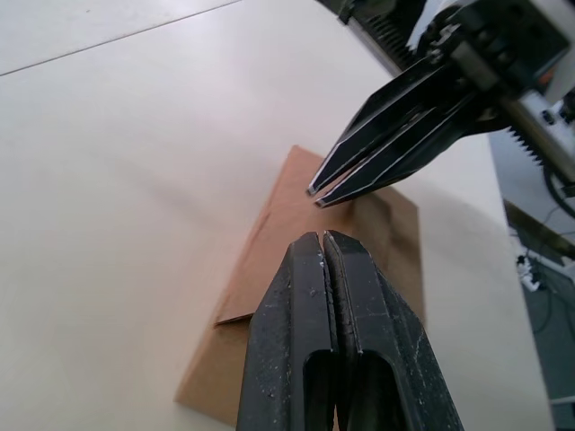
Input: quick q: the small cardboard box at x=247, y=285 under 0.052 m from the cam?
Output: No.
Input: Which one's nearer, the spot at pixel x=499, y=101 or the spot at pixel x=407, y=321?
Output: Pretty sure it's the spot at pixel x=407, y=321.
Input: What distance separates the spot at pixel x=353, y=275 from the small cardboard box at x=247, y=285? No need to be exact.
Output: That's roughly 0.05 m.
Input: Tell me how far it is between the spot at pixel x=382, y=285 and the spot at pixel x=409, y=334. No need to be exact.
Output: Straight line: 0.01 m.
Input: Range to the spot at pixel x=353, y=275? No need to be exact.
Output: 0.07 m from the camera.
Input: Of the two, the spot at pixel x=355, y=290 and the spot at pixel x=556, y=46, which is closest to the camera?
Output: It looks like the spot at pixel x=355, y=290 is nearer.
